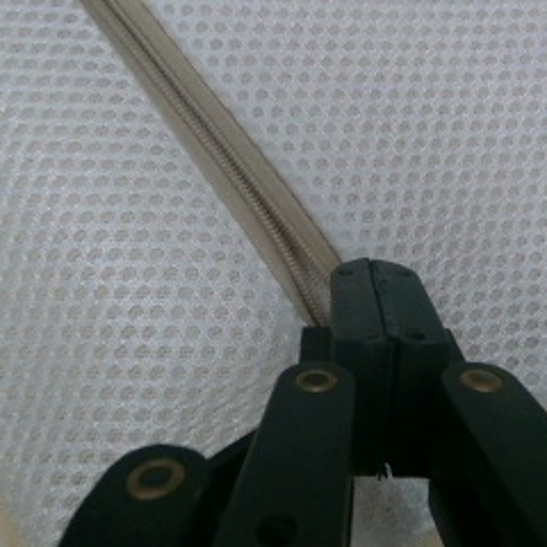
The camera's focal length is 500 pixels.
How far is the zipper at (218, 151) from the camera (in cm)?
12.3
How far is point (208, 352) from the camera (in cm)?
9.7
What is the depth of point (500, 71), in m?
0.130
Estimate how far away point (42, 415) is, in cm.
9.9
